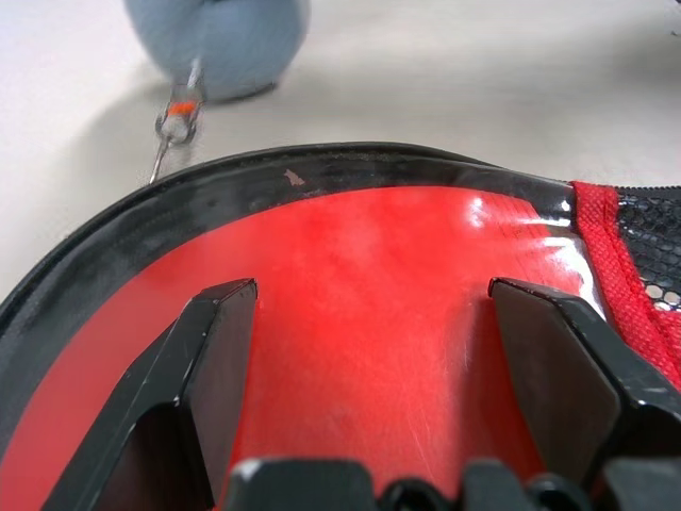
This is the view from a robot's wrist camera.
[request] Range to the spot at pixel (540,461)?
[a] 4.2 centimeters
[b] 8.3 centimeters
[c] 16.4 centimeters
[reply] [b] 8.3 centimeters
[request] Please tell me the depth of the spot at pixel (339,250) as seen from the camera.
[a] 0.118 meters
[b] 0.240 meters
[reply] [a] 0.118 meters
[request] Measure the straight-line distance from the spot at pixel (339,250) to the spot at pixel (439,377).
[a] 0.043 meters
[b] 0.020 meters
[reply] [a] 0.043 meters
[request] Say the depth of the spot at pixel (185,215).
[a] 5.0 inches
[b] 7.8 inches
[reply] [a] 5.0 inches
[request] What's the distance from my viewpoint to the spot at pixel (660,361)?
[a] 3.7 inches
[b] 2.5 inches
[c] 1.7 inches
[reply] [a] 3.7 inches
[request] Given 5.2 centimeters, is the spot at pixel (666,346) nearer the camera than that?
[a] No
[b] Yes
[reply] [a] No
